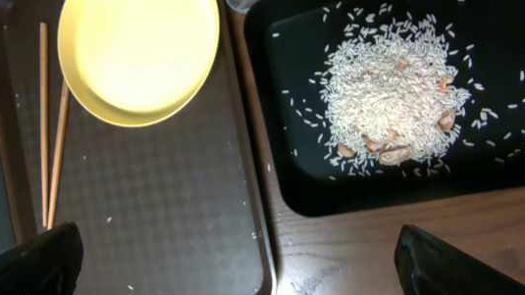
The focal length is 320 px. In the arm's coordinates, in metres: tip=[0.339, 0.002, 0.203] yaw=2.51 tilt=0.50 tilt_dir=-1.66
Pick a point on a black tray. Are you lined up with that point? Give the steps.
Black tray: pixel (502, 171)
Going straight down, the gripper lands at: (296, 172)
Error right in the picture ~ 0.163 m
Error up in the picture ~ 0.008 m
Picture right, in the arm's axes = (cos(yaw), sin(yaw)) = (cos(2.51), sin(2.51)) = (-0.807, 0.590)
Picture up, in the arm's axes = (-sin(yaw), cos(yaw)) = (-0.590, -0.807)
Move = error right * picture right + error up * picture up = 0.163 * (-0.807, 0.590) + 0.008 * (-0.590, -0.807) = (-0.136, 0.090) m
New position = tip + move = (0.339, 0.002) + (-0.136, 0.090) = (0.203, 0.092) m
Length of the move = sqrt((-0.136)**2 + 0.090**2) = 0.163 m
Lined up (within 0.02 m)? 0.163 >= 0.02, so no
